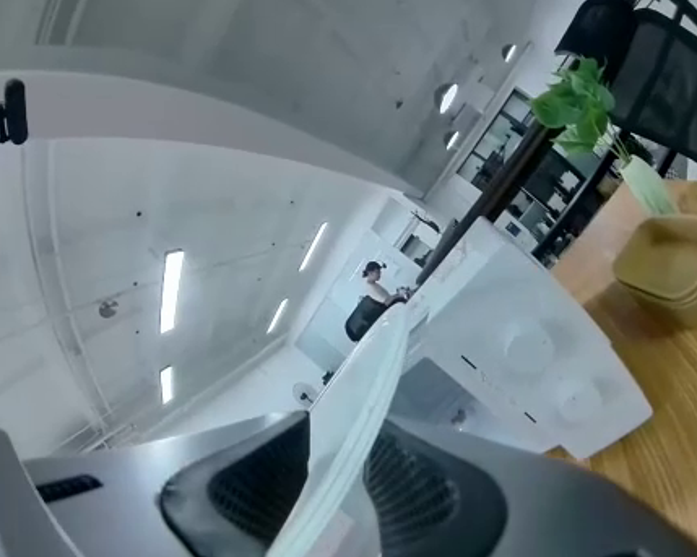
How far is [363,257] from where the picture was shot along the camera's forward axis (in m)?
5.092

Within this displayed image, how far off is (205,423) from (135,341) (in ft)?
7.383

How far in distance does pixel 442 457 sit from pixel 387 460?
0.028m

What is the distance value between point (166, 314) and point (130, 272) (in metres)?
0.636

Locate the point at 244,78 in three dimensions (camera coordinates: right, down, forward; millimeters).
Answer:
(-749, -1500, 1468)

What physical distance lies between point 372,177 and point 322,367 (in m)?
4.420

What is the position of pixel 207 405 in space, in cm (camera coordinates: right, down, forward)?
(-280.8, 249.8, 406.2)

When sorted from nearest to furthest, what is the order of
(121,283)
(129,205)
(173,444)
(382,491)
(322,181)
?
(173,444) → (382,491) → (129,205) → (121,283) → (322,181)

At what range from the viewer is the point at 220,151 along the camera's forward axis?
2316 mm

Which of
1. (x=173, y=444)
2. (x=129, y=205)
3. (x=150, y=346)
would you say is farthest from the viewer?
(x=150, y=346)

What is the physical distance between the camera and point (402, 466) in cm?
7.3

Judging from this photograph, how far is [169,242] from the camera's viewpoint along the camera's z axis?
2.432 m

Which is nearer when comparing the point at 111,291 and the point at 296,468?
the point at 296,468

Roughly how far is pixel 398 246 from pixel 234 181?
3.271m

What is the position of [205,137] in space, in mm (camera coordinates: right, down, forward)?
(-657, -672, 965)

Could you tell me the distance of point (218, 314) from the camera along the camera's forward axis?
12.583ft

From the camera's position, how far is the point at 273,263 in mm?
4340

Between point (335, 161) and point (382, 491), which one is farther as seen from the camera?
point (335, 161)

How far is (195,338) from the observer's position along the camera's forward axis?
3657 mm

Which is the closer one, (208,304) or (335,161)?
(335,161)

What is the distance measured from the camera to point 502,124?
4389 mm

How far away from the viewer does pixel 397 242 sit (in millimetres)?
4901

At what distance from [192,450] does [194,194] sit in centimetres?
299.1
